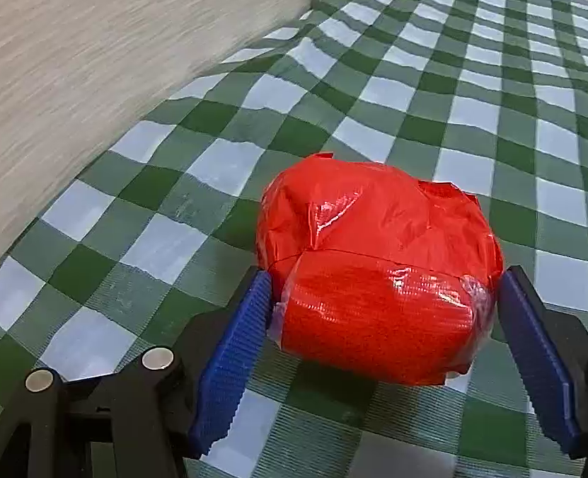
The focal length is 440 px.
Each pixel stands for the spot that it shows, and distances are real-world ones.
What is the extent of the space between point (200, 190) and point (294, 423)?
0.389ft

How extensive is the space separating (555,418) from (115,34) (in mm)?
253

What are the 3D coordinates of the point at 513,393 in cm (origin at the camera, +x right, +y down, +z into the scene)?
(8.0, 6.3, 14.6)

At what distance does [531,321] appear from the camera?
0.09 metres

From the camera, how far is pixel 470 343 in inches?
4.08

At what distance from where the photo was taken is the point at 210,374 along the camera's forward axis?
0.263 ft

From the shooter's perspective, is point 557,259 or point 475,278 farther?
point 557,259

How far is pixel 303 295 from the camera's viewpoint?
11.1cm

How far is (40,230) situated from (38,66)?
0.08 meters

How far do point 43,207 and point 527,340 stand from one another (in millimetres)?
224

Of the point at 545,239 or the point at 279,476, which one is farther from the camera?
the point at 545,239

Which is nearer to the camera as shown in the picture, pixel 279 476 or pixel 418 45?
pixel 279 476

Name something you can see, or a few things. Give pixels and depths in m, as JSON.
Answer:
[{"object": "crumpled red plastic wrapper", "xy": [377, 270], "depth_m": 0.108}]

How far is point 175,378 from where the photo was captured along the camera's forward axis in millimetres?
79

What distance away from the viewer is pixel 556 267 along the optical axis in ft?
0.61

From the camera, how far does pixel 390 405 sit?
0.466 ft

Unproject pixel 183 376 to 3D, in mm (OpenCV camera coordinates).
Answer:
(-22, 27, 80)

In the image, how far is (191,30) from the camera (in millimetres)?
266
